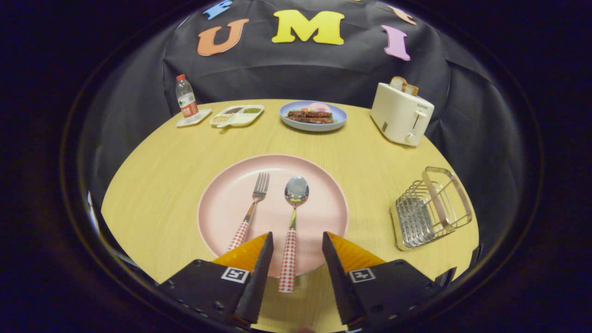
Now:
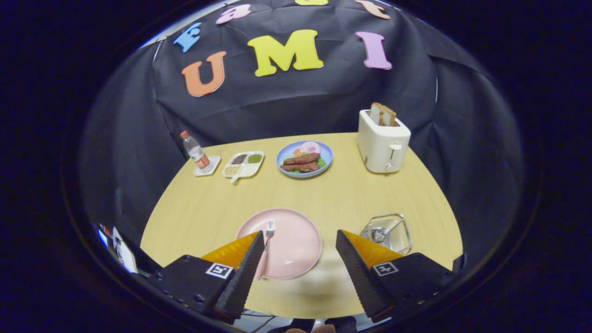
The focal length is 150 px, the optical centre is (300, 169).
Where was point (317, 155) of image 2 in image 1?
[328, 113]
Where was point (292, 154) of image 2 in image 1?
[298, 109]
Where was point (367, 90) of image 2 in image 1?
[383, 74]
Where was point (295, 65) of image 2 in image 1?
[315, 38]
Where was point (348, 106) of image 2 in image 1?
[361, 84]
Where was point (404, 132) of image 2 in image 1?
[427, 103]
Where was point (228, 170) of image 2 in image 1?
[217, 119]
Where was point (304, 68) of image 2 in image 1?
[323, 42]
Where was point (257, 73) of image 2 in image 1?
[274, 39]
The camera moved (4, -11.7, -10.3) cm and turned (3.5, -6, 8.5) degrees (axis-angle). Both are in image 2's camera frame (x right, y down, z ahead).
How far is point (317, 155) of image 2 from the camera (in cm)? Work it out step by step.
In image 1: (328, 113)
Lens distortion: too large to triangulate
Depth ~ 50.2 cm
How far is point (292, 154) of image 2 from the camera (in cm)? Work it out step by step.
In image 1: (298, 109)
Lens distortion: too large to triangulate
Depth ~ 55.2 cm
